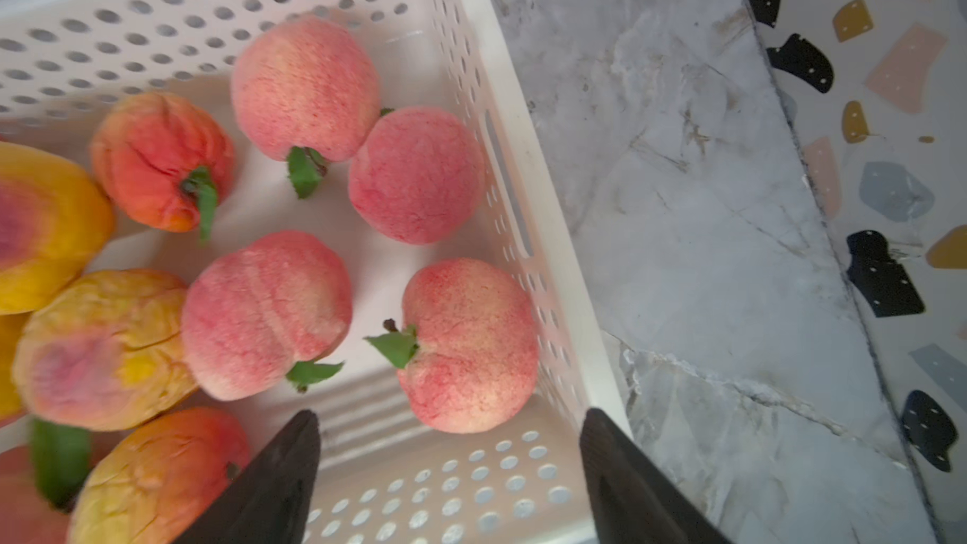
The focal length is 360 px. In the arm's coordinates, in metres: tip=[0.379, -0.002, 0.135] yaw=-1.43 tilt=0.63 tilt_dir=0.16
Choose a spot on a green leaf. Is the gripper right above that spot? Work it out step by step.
Green leaf: pixel (60, 445)
Going straight down, the gripper lands at: (454, 380)
Gap right in the picture ≈ -0.184 m
Gap up in the picture ≈ -0.035 m
Picture right, in the arm's axes = (cos(yaw), sin(yaw)) = (cos(-1.43), sin(-1.43)) = (0.140, -0.990)
Picture up, in the arm's axes = (-sin(yaw), cos(yaw)) = (0.990, 0.140)
Move = gap right × picture right + gap up × picture up = -0.184 × (0.140, -0.990) + (-0.035) × (0.990, 0.140) = (-0.060, 0.177) m
New position = tip + move = (0.379, -0.002) + (-0.060, 0.177) = (0.319, 0.175) m
Length of the move = √((-0.060)² + 0.177²) = 0.187 m
Lined up (within 0.02 m)? 0.187 ≥ 0.02, so no
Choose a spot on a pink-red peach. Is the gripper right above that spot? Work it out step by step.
Pink-red peach: pixel (269, 303)
Going straight down, the gripper lands at: (454, 380)
Gap right in the picture ≈ -0.078 m
Gap up in the picture ≈ 0.028 m
Picture right, in the arm's axes = (cos(yaw), sin(yaw)) = (cos(-1.43), sin(-1.43)) = (0.140, -0.990)
Picture up, in the arm's axes = (-sin(yaw), cos(yaw)) = (0.990, 0.140)
Move = gap right × picture right + gap up × picture up = -0.078 × (0.140, -0.990) + 0.028 × (0.990, 0.140) = (0.017, 0.081) m
New position = tip + move = (0.379, -0.002) + (0.017, 0.081) = (0.396, 0.079) m
Length of the move = √(0.017² + 0.081²) = 0.083 m
Lined up (within 0.02 m)? 0.083 ≥ 0.02, so no
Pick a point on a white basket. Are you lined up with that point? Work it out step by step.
White basket: pixel (152, 23)
Going straight down, the gripper lands at: (454, 380)
Gap right in the picture ≈ -0.144 m
Gap up in the picture ≈ 0.149 m
Picture right, in the arm's axes = (cos(yaw), sin(yaw)) = (cos(-1.43), sin(-1.43)) = (0.140, -0.990)
Picture up, in the arm's axes = (-sin(yaw), cos(yaw)) = (0.990, 0.140)
Move = gap right × picture right + gap up × picture up = -0.144 × (0.140, -0.990) + 0.149 × (0.990, 0.140) = (0.127, 0.163) m
New position = tip + move = (0.379, -0.002) + (0.127, 0.163) = (0.506, 0.161) m
Length of the move = √(0.127² + 0.163²) = 0.207 m
Lined up (within 0.02 m)? 0.207 ≥ 0.02, so no
